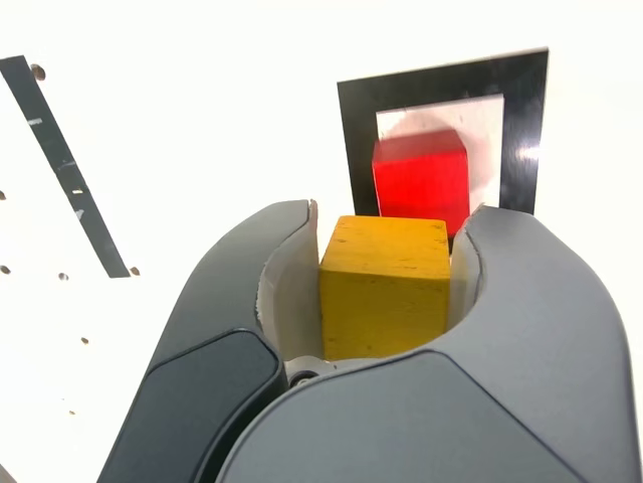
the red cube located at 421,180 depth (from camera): 17.4 cm
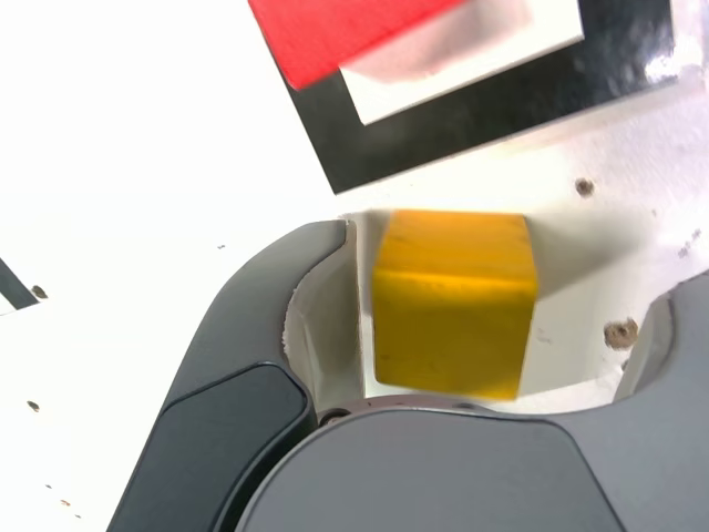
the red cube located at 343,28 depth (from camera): 8.3 cm
